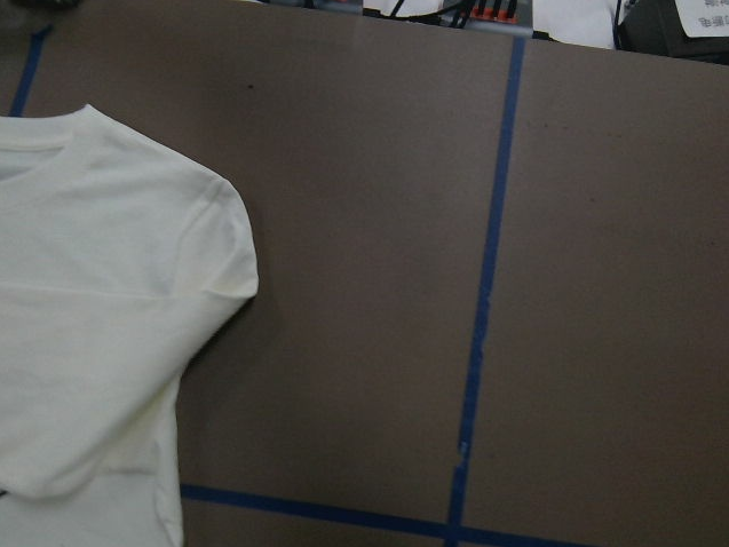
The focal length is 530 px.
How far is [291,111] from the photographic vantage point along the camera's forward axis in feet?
1.42

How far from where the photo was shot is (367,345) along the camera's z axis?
0.40m

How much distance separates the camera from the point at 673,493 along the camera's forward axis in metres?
0.38

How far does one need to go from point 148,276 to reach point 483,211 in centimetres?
26.6

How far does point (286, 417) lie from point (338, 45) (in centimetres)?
30.4

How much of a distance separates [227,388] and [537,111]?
1.082 ft

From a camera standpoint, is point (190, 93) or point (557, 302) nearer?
point (557, 302)

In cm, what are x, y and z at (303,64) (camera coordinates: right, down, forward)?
(-5.0, -17.4, 44.0)

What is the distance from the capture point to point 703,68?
1.445 ft

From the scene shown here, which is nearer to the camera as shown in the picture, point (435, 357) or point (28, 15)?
point (435, 357)

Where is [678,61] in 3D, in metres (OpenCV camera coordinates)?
(0.263, -0.178, 0.441)

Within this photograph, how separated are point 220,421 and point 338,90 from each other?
0.28m

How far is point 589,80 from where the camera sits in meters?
0.44

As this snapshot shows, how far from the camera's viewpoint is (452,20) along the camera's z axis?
1.667 feet

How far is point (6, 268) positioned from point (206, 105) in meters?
0.20

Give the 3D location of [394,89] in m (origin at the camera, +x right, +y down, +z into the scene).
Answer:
(0.025, -0.152, 0.436)

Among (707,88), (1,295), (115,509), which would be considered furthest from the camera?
(707,88)

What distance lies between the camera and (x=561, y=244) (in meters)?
0.41

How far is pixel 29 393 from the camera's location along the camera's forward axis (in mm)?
392

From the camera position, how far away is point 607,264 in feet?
1.35

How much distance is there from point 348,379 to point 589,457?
185 millimetres

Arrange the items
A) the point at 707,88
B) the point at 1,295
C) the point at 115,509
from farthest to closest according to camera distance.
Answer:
the point at 707,88
the point at 1,295
the point at 115,509

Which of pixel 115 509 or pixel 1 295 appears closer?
pixel 115 509
